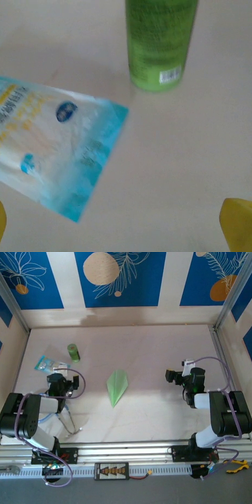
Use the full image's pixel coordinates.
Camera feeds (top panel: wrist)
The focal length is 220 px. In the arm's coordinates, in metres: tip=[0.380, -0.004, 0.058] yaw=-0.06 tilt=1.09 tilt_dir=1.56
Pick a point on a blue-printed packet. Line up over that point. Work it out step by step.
Blue-printed packet: pixel (26, 133)
Where the gripper would land: (119, 233)
Offset right in the picture ≈ -0.069 m
Offset up in the picture ≈ 0.071 m
Picture right, in the arm's axes = (cos(yaw), sin(yaw)) = (cos(-0.06), sin(-0.06)) = (0.998, -0.060)
Picture up, in the arm's axes = (-sin(yaw), cos(yaw)) = (0.060, 0.998)
Move = offset right · picture right + offset up · picture up = -0.069 · (0.998, -0.060) + 0.071 · (0.060, 0.998) = (-0.065, 0.075) m
Goal = tip + move = (0.380, -0.004) + (-0.065, 0.075) = (0.315, 0.071) m
Length of the move = √((-0.065)² + 0.075²) = 0.099 m
Already lined up (within 0.02 m)? 0.099 ≥ 0.02, so no
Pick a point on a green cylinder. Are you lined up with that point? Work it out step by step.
Green cylinder: pixel (160, 41)
Where the gripper would land: (119, 233)
Offset right in the picture ≈ 0.036 m
Offset up in the picture ≈ 0.110 m
Picture right, in the arm's axes = (cos(yaw), sin(yaw)) = (cos(-0.06), sin(-0.06)) = (0.998, -0.060)
Picture up, in the arm's axes = (-sin(yaw), cos(yaw)) = (0.060, 0.998)
Move = offset right · picture right + offset up · picture up = 0.036 · (0.998, -0.060) + 0.110 · (0.060, 0.998) = (0.043, 0.108) m
Goal = tip + move = (0.380, -0.004) + (0.043, 0.108) = (0.423, 0.104) m
Length of the move = √(0.043² + 0.108²) = 0.116 m
Lined up (within 0.02 m)? 0.116 ≥ 0.02, so no
